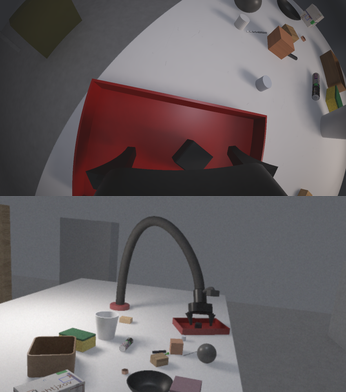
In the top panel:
(1) How much more must the gripper move forward for its fingers to be level with the driver bit @ (293, 57)?
Solution: about 10.1 centimeters
(2) On which side, left or right, of the fingers is the driver bit @ (293, 57)?
Solution: right
(3) Which way is the cap @ (263, 83) from the fingertips, left or right, and how far?
Solution: right by 10.9 centimeters
(4) Where does the drill bit @ (257, 32) sit relative to the end effector, in its frame, along all three axes?
Solution: right by 14.5 centimeters, then up by 14.9 centimeters, then forward by 10.9 centimeters
